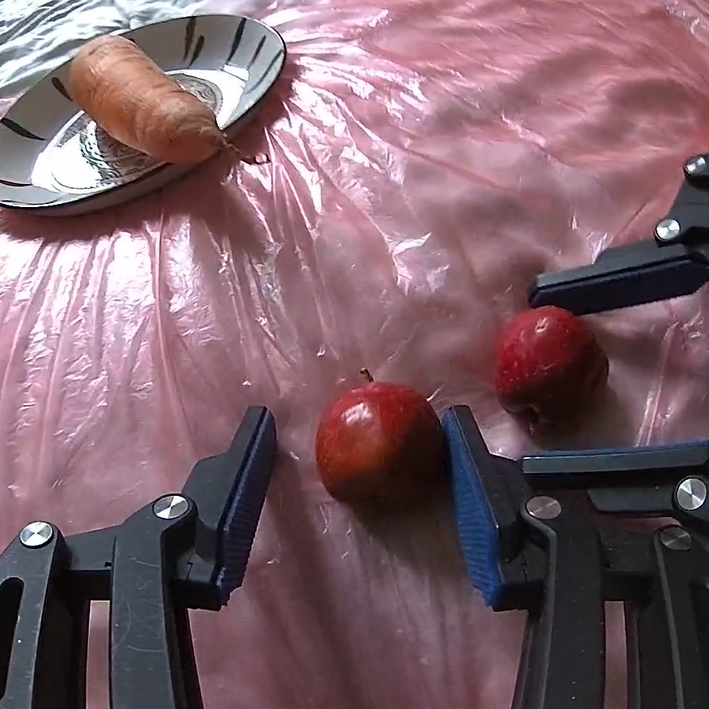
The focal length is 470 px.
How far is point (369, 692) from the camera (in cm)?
8.3
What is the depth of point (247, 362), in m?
0.134
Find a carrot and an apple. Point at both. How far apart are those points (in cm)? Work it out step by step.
Carrot: at (139, 106), depth ≈ 16.3 cm
Apple: at (378, 451), depth ≈ 10.1 cm
Gap across the image ≈ 14.6 cm
Depth gap = 16.3 - 10.1 = 6.2 cm
Straight-line distance = sqrt(gap across the image^2 + depth gap^2) = sqrt(14.6^2 + 6.2^2) = 15.9 cm
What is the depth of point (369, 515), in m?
0.112
